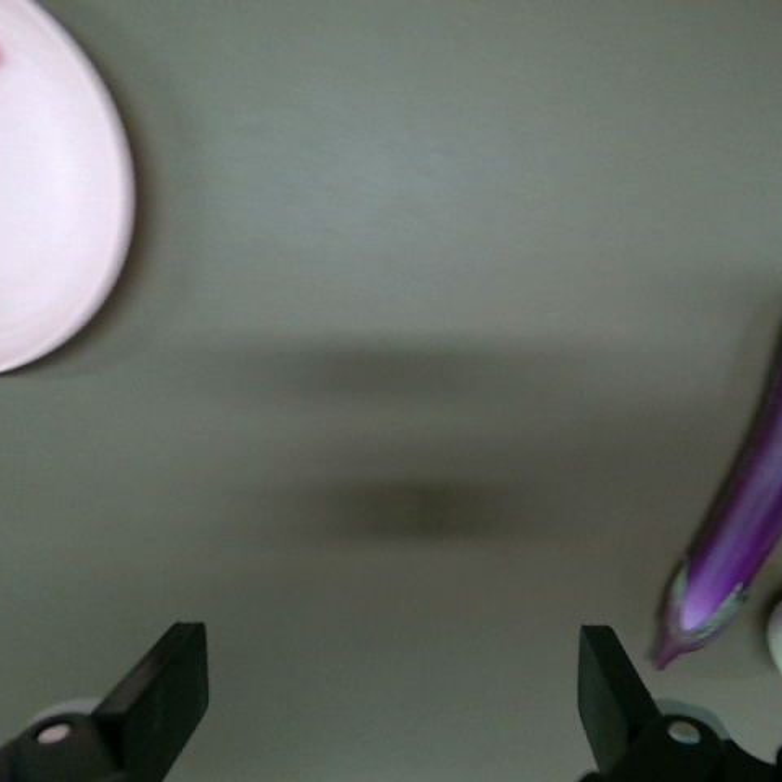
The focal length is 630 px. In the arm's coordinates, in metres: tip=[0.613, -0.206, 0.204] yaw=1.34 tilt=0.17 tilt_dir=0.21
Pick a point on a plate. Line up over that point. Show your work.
Plate: pixel (18, 153)
Going straight down, the gripper lands at: (390, 421)
Offset right in the image ≈ -0.183 m
Offset up in the image ≈ 0.148 m
Image right, in the arm's axes = (cos(yaw), sin(yaw)) = (cos(1.34), sin(1.34)) = (0.229, 0.973)
Image up, in the arm's axes = (-sin(yaw), cos(yaw)) = (-0.973, 0.229)
Move = offset right · image right + offset up · image up = -0.183 · (0.229, 0.973) + 0.148 · (-0.973, 0.229) = (-0.186, -0.144) m
Target = tip + move = (0.613, -0.206) + (-0.186, -0.144) = (0.427, -0.350) m
Distance to move = √((-0.186)² + (-0.144)²) = 0.235 m
Lined up to begin with (within 0.02 m)? 0.235 ≥ 0.02, so no
